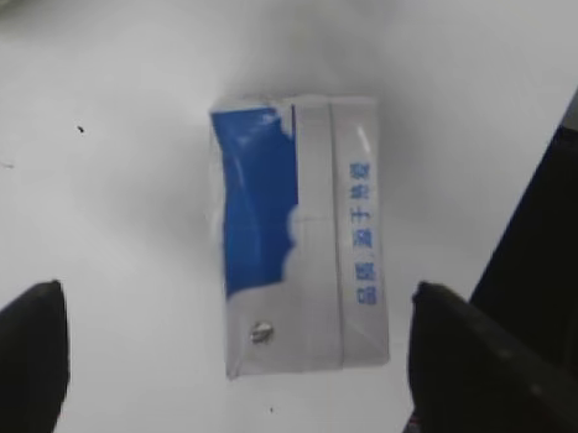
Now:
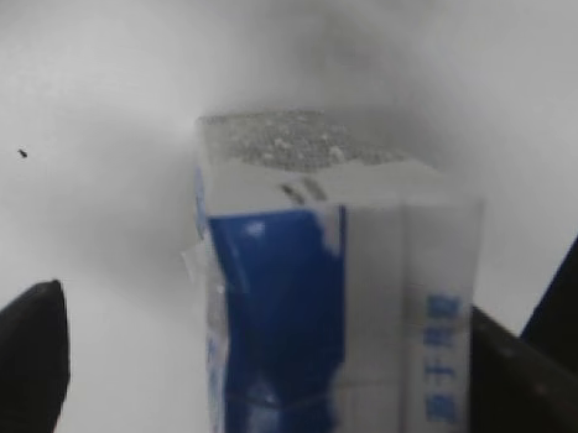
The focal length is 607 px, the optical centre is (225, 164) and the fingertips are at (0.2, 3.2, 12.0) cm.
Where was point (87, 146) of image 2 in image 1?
[128, 124]
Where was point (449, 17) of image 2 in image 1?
[403, 17]
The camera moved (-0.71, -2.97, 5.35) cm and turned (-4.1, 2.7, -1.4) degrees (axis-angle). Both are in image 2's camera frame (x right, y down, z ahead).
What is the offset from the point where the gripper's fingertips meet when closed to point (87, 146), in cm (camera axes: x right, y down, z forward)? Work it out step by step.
In image 1: (128, 124)
Lens distortion: small
Corrected for the turn = (128, 124) rotated by (4.1, -2.7, 1.4) degrees = (99, 77)
Disparity in y = 77 - 146 = -69 px
Pixels from centre = 77 - 164 = -87 px
Depth = (focal length * move down - pixels from centre * move ahead) / disparity = (607 * (-2.97) - (-87) * 5.35) / (-69) = (-1802.79 - (-465.45)) / (-69) = -1337.34 / (-69) = 19.4 cm
Right of the camera = (x - centre x) * depth / focal length = (87 - 225) * 19.4 / 607 = -4.4 cm
Down from the camera = (y - centre y) * depth / focal length = (146 - 164) * 19.4 / 607 = -0.6 cm
From the fingertips = (right, down, depth) - fingertips = (-4.4, -0.6, 19.4) - (0.2, 3.2, 12.0) = (-4.6, -3.8, 7.4) cm
Between the fingers? no
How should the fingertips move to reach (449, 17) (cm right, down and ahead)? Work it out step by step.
In image 1: (403, 17)
Lens distortion: small
Corrected for the turn = (403, 17) rotated by (4.1, -2.7, 1.4) degrees = (380, -24)
Disparity in x = 380 - 449 = -69 px
Pixels from centre = 380 - 225 = 155 px
Depth = (focal length * move right - pixels from centre * move ahead) / disparity = (607 * (-0.71) - 155 * 5.35) / (-69) = (-430.97 - 829.25) / (-69) = -1260.22 / (-69) = 18.3 cm
Right of the camera = (x - centre x) * depth / focal length = (449 - 225) * 18.3 / 607 = 6.8 cm
Down from the camera = (y - centre y) * depth / focal length = (17 - 164) * 18.3 / 607 = -4.4 cm
From the fingertips = (right, down, depth) - fingertips = (6.8, -4.4, 18.3) - (0.2, 3.2, 12.0) = (6.6, -7.6, 6.3) cm
Between the fingers? no
